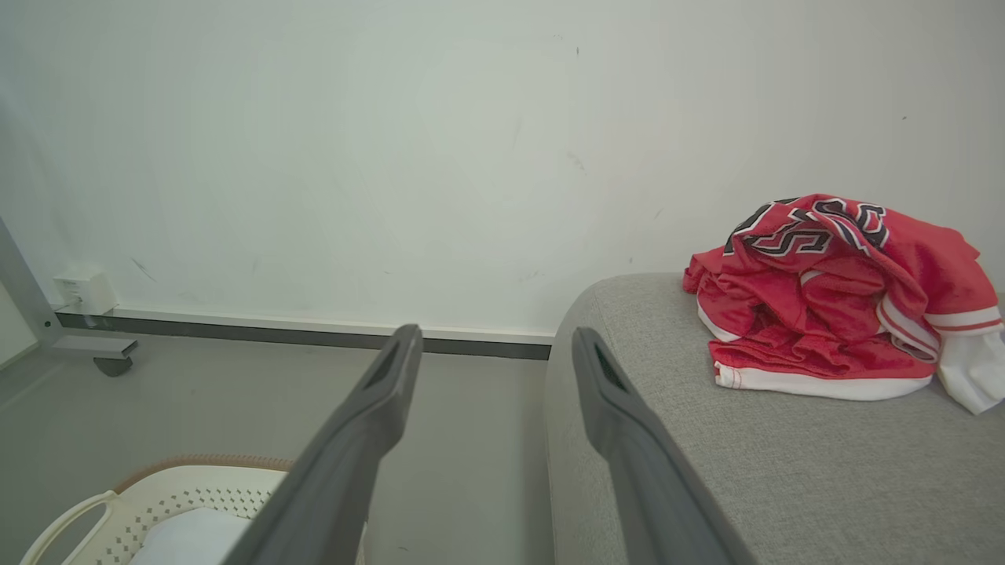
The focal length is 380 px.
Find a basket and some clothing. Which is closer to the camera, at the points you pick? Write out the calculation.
Basket: at (224, 483), depth ≈ 45.7 cm
Clothing: at (842, 289), depth ≈ 28.0 cm
Compare the depths: 28.0 < 45.7
Closer: clothing
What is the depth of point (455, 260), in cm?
75.6
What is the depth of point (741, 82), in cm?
57.3
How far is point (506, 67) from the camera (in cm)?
58.5
